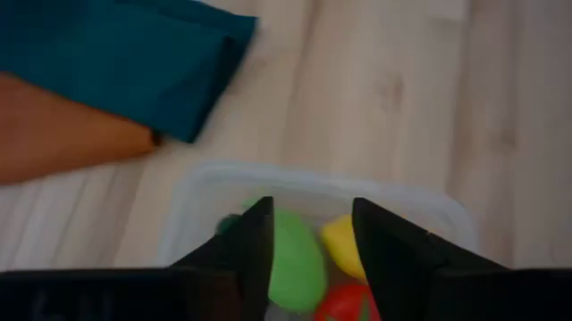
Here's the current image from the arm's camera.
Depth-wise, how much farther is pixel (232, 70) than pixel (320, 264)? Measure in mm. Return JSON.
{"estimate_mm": 73}
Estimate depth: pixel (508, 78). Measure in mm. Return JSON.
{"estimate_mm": 243}
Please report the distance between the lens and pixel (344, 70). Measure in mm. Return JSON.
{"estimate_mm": 255}
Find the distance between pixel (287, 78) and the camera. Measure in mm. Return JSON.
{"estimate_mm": 257}
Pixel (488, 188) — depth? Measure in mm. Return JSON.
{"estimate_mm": 222}
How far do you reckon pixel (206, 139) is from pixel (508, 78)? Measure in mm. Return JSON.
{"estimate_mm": 263}
